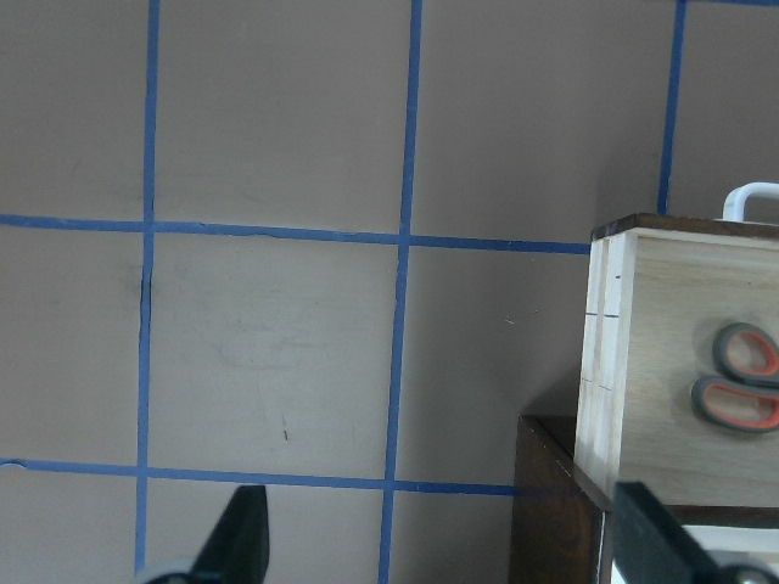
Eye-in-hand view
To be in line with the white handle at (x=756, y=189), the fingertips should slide 238 millimetres right.
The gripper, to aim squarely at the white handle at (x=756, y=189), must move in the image up.
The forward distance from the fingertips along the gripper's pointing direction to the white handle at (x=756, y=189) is 237 millimetres.
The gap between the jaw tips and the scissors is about 357 millimetres.
